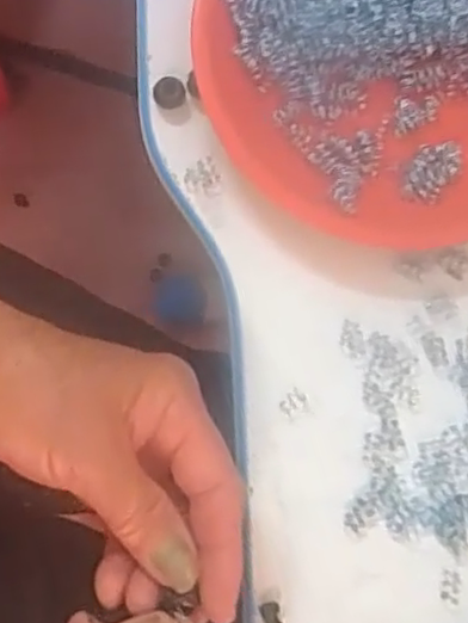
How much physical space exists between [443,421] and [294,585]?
0.100 m

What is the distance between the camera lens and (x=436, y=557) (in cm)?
36.5

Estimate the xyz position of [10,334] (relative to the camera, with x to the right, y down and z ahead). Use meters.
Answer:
(-0.086, 0.009, 0.291)

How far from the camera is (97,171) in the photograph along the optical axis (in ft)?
3.289

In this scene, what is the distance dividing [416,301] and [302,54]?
0.132 meters

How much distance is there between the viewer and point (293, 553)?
14.18 inches

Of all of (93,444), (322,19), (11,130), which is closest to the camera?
(93,444)

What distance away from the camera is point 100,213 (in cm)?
101.1

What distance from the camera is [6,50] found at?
932mm

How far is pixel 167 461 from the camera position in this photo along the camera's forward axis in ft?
0.985

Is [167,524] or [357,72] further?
[357,72]

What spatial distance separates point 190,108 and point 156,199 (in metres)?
0.662

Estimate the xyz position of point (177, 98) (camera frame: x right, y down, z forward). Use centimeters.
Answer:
(-2.8, -10.5, 36.3)

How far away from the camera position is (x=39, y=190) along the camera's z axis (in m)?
0.985

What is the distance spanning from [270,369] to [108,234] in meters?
0.689

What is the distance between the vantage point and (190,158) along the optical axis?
0.367 metres

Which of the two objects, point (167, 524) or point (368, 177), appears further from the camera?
point (368, 177)

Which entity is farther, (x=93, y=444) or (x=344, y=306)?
(x=344, y=306)

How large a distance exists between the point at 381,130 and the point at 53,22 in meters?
0.773

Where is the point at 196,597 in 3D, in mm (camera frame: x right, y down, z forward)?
(-15, 104, 297)

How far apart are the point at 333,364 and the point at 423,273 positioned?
0.205 feet

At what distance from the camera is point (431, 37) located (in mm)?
365

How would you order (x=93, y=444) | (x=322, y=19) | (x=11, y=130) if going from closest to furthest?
1. (x=93, y=444)
2. (x=322, y=19)
3. (x=11, y=130)
